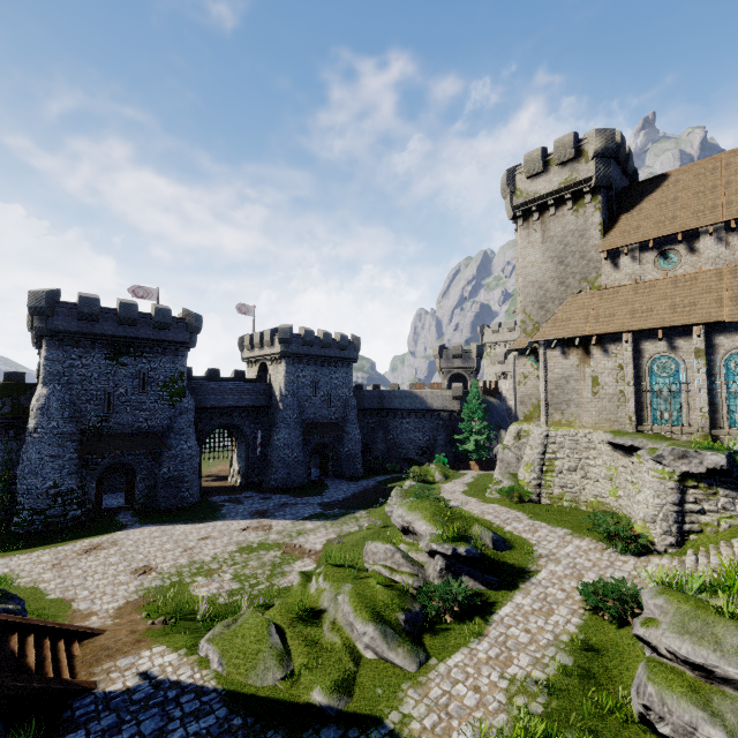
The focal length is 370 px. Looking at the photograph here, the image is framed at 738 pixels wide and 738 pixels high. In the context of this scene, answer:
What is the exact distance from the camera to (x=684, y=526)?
14781mm

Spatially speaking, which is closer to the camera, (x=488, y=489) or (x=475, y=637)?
(x=475, y=637)

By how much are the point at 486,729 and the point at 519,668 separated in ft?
6.81

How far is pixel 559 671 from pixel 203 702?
28.5ft

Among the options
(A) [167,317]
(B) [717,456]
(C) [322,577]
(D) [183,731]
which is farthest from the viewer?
(A) [167,317]

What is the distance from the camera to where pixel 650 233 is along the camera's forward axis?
22844 millimetres

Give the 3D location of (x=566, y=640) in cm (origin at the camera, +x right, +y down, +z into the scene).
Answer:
(553, 760, 1032)

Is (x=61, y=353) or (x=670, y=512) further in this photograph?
(x=61, y=353)

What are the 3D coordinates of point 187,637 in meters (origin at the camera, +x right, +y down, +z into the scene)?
(-5.56, 8.20, 11.29)

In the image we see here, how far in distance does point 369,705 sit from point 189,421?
2998 cm

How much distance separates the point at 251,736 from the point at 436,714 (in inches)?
158

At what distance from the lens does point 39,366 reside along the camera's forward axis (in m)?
29.2

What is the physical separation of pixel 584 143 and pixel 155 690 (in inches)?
1380

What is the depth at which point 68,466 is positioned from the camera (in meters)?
27.1

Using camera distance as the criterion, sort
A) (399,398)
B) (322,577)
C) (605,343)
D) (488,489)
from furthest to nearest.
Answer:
(399,398) → (488,489) → (605,343) → (322,577)

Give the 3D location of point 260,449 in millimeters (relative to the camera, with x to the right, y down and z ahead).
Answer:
(-11951, 8789, 40469)

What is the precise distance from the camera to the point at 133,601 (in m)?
16.4

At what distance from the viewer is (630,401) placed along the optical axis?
20500 millimetres

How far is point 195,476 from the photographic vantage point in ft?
109

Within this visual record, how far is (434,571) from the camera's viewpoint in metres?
13.2

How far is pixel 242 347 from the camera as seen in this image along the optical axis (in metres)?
47.3

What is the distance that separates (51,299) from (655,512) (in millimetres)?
38372

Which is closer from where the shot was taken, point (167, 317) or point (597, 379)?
point (597, 379)
